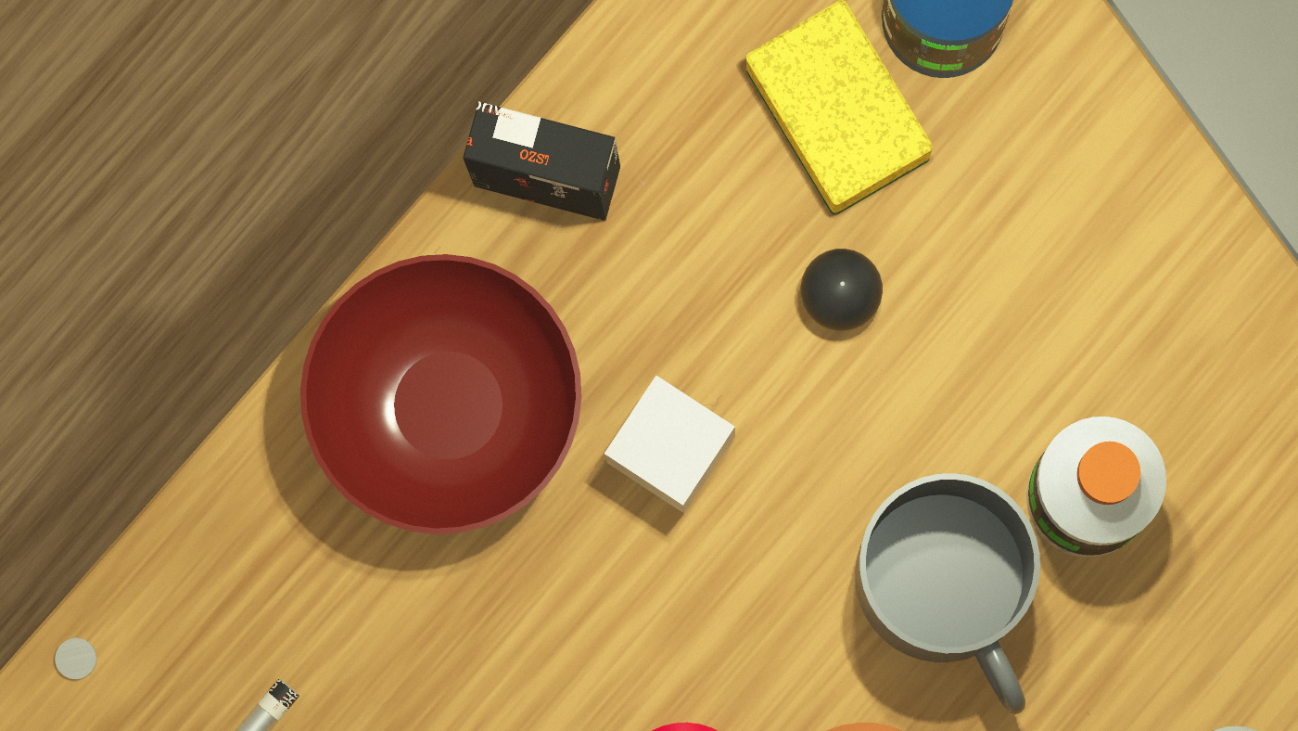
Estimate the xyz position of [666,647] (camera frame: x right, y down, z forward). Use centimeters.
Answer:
(0.9, 14.6, 205.7)

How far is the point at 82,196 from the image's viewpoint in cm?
295.8

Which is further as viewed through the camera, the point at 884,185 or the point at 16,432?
the point at 16,432

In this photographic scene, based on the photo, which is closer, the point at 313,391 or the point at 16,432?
the point at 313,391

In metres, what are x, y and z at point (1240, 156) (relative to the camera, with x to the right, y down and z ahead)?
(0.309, -0.109, 2.070)

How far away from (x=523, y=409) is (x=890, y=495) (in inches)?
8.29

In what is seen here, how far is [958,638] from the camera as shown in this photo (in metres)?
2.050

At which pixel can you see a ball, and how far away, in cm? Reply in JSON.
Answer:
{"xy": [841, 289], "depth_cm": 203.5}

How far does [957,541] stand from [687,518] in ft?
0.461

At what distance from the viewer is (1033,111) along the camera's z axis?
2088 mm

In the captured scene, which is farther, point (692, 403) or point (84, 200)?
point (84, 200)

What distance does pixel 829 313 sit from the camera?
2.041 metres

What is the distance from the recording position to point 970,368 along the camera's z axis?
2.071m

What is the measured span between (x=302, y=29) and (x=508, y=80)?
160mm

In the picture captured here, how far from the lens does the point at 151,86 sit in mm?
2967

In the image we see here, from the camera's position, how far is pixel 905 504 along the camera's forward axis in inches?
81.07

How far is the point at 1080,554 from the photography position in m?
2.042

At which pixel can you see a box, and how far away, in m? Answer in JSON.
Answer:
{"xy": [541, 160], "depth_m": 2.003}

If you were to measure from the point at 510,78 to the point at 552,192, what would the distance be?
0.933 meters
